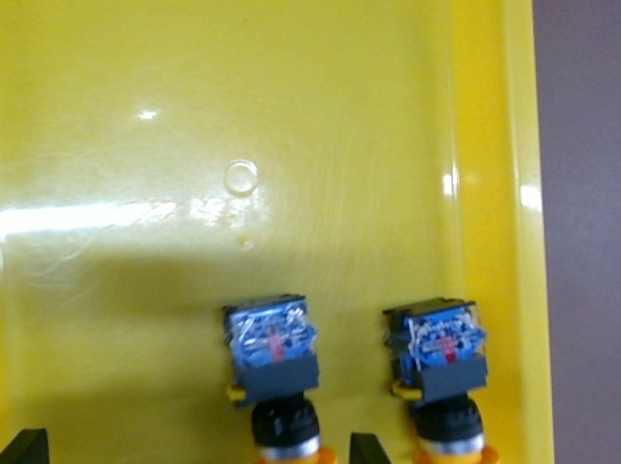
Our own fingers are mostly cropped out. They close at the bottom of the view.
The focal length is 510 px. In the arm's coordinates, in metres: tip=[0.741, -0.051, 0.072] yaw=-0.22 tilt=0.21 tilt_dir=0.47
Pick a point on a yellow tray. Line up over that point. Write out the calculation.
Yellow tray: at (76, 139)
Spot straight below the gripper: (187, 393)
Gap right in the picture ≈ -0.047 m
Gap up in the picture ≈ 0.114 m
Picture right, in the arm's axes = (cos(yaw), sin(yaw)) = (cos(-0.22), sin(-0.22)) = (0.976, -0.218)
Picture up, in the arm's axes = (-sin(yaw), cos(yaw)) = (0.218, 0.976)
Move = gap right × picture right + gap up × picture up = -0.047 × (0.976, -0.218) + 0.114 × (0.218, 0.976) = (-0.021, 0.122) m
Goal = tip + move = (0.741, -0.051) + (-0.021, 0.122) = (0.720, 0.071) m
Distance to move = √((-0.021)² + 0.122²) = 0.124 m
Already lined up (within 0.02 m)? 0.124 ≥ 0.02, so no
